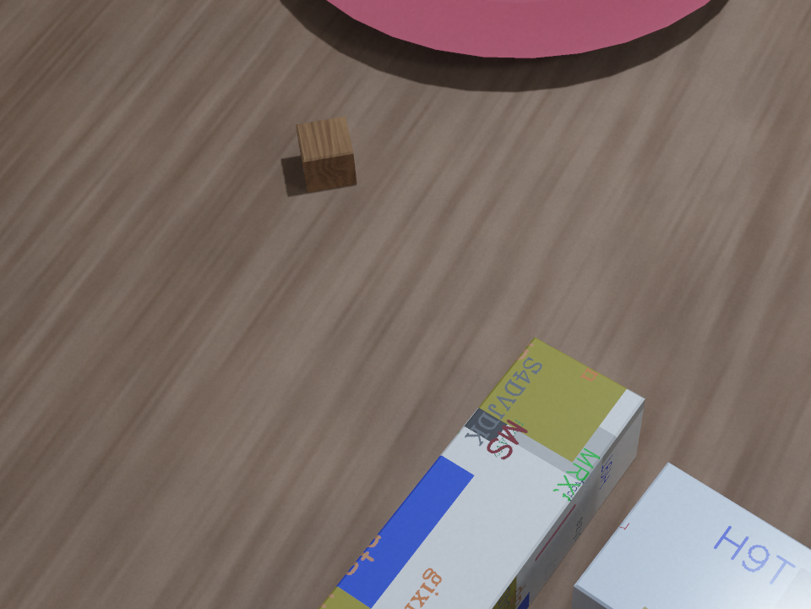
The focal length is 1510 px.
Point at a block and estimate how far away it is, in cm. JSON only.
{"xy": [326, 154], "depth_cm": 59.2}
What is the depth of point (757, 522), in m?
0.456
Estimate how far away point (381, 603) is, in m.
0.460
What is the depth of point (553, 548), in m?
0.490
